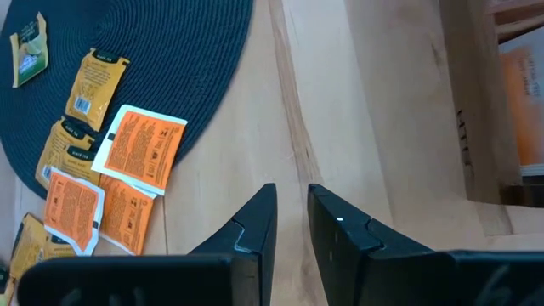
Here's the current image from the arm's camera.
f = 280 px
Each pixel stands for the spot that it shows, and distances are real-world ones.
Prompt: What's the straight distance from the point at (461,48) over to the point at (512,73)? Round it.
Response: ~0.03 m.

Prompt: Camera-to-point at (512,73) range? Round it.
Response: ~0.13 m.

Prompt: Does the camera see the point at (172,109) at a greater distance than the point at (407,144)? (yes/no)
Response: Yes.

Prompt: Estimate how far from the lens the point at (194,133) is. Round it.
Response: ~0.23 m.

